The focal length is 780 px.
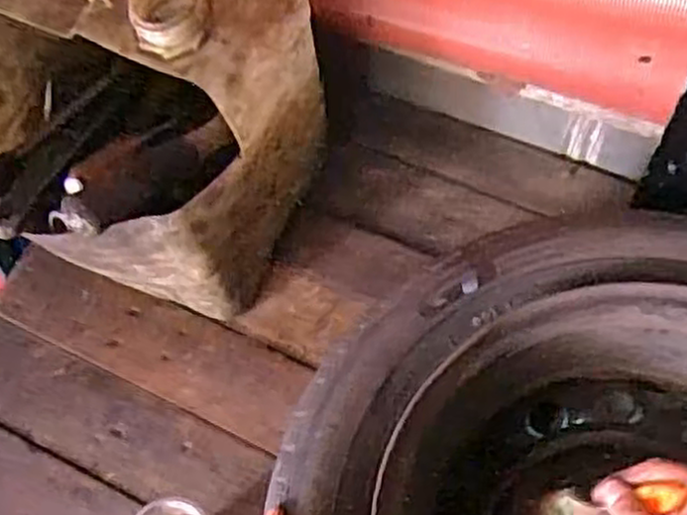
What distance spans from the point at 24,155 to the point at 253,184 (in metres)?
0.20

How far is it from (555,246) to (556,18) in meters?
0.20

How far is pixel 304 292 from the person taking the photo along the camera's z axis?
790mm

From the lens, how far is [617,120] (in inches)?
29.18

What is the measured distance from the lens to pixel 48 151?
28.30 inches

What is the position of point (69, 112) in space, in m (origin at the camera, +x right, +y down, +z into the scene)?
(-0.254, -0.130, 0.758)

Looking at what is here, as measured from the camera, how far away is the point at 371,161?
86.6cm

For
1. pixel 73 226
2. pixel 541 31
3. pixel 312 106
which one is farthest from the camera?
pixel 312 106

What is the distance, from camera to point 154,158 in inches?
26.44

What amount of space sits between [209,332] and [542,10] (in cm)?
42.3

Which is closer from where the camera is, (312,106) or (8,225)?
(8,225)

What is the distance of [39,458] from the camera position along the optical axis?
0.74 metres

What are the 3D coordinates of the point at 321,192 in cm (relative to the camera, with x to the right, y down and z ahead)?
(-2.2, -6.4, 84.4)

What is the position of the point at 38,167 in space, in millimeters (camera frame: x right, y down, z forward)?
(-264, -74, 701)

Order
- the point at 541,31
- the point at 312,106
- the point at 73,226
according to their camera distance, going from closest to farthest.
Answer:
1. the point at 73,226
2. the point at 541,31
3. the point at 312,106

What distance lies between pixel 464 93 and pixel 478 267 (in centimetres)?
30.1

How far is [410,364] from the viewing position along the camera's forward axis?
1.914ft

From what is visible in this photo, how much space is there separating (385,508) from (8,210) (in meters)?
0.39

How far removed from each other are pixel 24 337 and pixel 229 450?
250 millimetres

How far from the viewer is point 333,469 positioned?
1.800 feet

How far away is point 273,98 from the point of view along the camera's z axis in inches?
26.21

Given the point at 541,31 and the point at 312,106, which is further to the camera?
the point at 312,106
